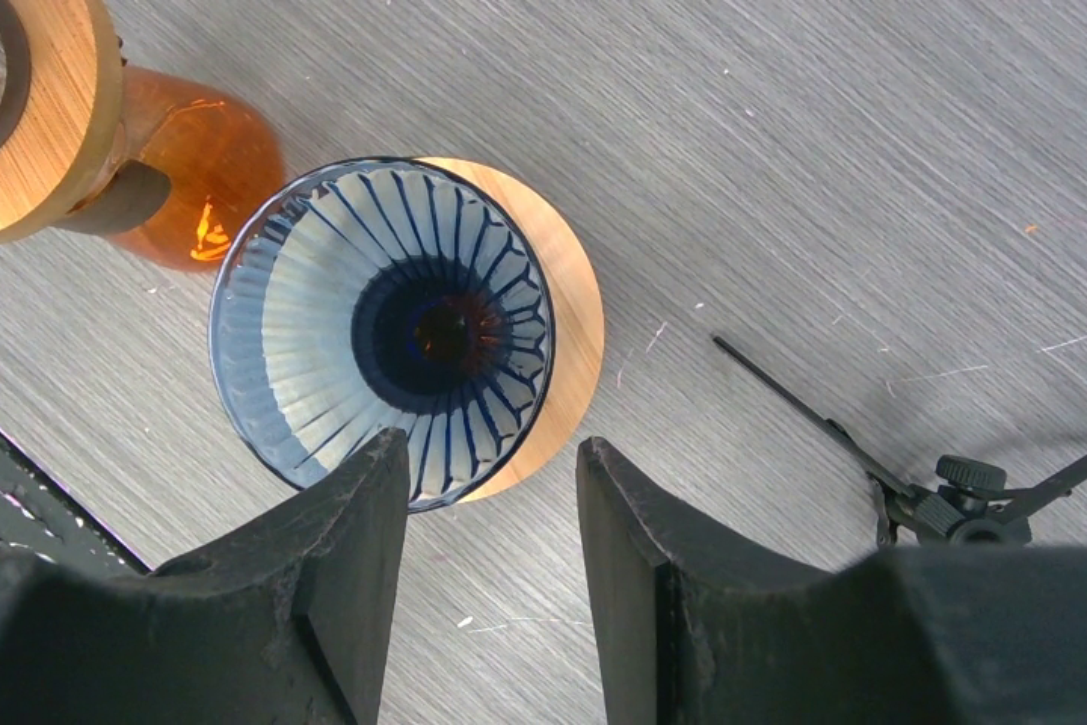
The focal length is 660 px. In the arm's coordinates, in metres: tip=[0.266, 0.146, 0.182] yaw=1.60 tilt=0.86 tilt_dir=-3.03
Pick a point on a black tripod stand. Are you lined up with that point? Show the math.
Black tripod stand: pixel (976, 512)
Where the gripper would land if lowered straight down: (500, 436)
Error right in the picture ≈ 0.169 m
Error up in the picture ≈ -0.035 m
Picture right, in the arm's axes = (cos(yaw), sin(yaw)) = (cos(1.60), sin(1.60)) = (-0.029, 1.000)
Picture up, in the arm's axes = (-sin(yaw), cos(yaw)) = (-1.000, -0.029)
Move = error right × picture right + error up × picture up = 0.169 × (-0.029, 1.000) + (-0.035) × (-1.000, -0.029) = (0.030, 0.170) m
Goal = tip + move = (0.266, 0.146) + (0.030, 0.170) = (0.296, 0.316) m
Distance to move = √(0.030² + 0.170²) = 0.173 m
Lined up (within 0.02 m)? 0.173 ≥ 0.02, so no
